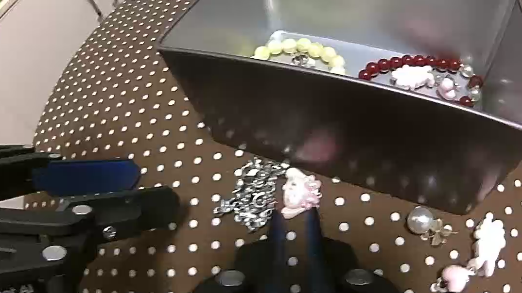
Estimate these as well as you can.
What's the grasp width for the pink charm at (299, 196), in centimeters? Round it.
Around 2 cm across.
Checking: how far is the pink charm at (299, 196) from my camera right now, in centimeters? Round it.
About 14 cm from the camera.
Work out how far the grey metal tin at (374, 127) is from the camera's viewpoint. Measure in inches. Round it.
The grey metal tin at (374, 127) sits about 4 in away.
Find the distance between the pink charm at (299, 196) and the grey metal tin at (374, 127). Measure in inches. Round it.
I'd say 2 in.
